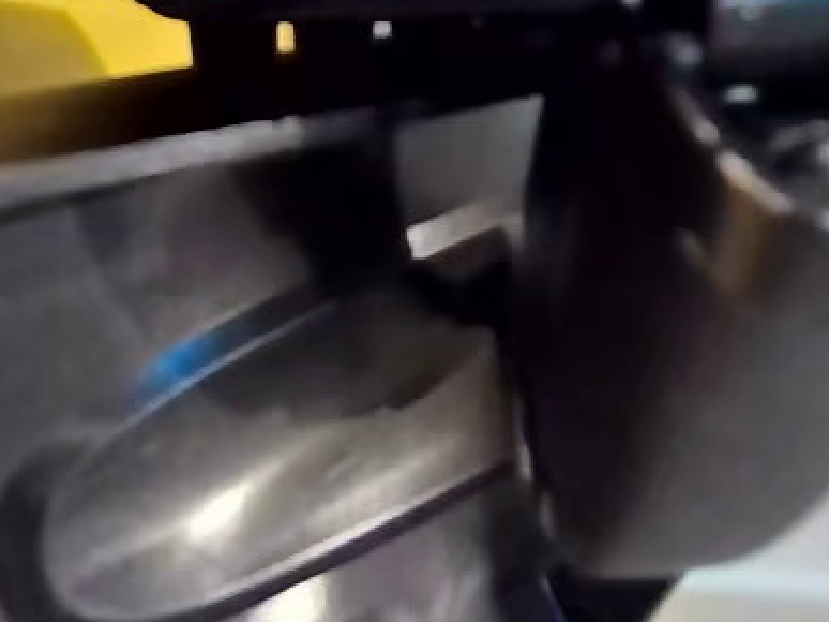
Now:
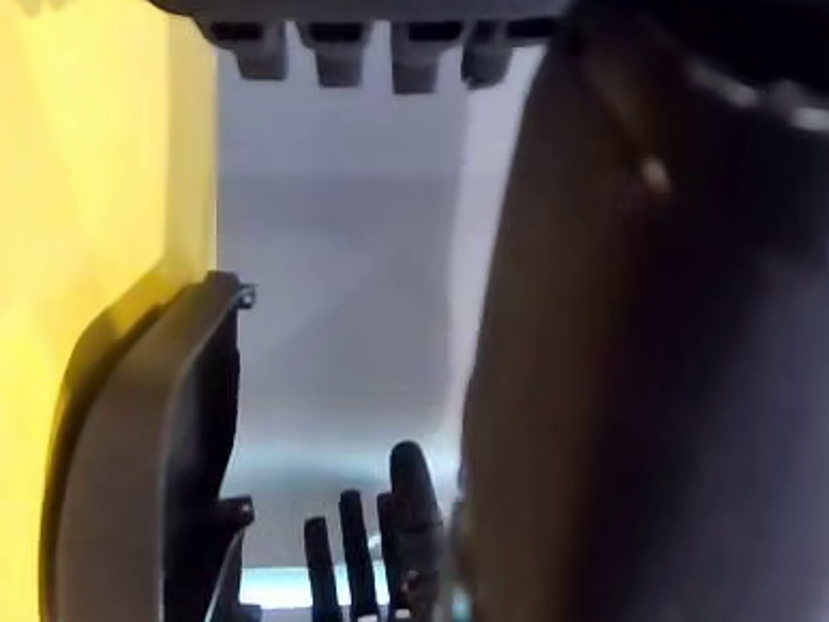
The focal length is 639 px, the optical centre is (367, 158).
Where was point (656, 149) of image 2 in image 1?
on the gripper
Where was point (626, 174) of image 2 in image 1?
on the gripper
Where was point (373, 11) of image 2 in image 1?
on the gripper
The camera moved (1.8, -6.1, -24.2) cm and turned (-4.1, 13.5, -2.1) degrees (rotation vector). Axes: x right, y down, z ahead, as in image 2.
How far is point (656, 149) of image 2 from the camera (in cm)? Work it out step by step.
Match in image 1: it moves with the camera, so can't triangulate
Estimated depth: about 4.8 cm
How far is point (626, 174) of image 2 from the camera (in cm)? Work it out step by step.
Match in image 1: it moves with the camera, so can't triangulate
Estimated depth: about 5.0 cm
